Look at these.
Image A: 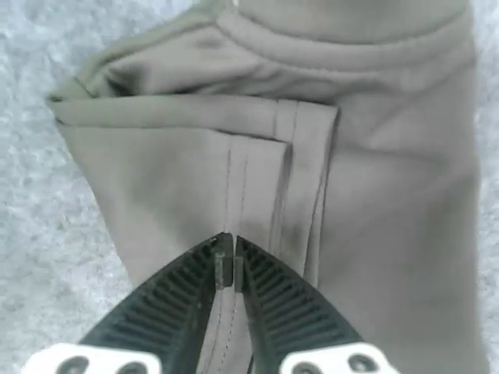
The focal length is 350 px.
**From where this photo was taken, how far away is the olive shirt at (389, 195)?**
0.135 meters

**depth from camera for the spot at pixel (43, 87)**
0.125 meters

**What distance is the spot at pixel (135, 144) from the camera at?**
0.128 meters

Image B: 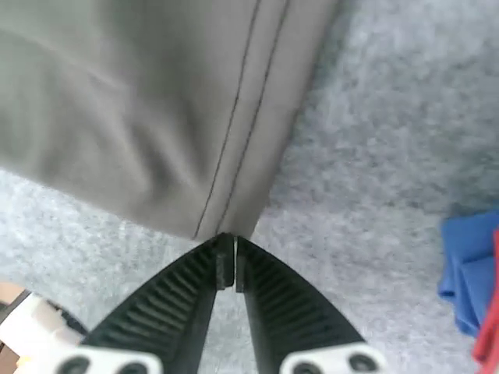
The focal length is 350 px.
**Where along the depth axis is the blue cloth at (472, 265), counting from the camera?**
0.112 meters

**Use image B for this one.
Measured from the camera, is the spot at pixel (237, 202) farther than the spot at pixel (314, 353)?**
yes

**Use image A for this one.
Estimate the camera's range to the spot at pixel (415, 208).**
0.137 meters

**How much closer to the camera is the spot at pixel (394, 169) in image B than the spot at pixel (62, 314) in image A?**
0.049 meters

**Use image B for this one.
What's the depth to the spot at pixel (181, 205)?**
0.138 meters

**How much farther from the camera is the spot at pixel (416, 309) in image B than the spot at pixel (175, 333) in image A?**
0.071 meters

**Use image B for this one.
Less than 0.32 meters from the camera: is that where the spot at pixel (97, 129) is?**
yes

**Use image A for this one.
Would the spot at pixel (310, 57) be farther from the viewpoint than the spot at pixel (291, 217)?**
no

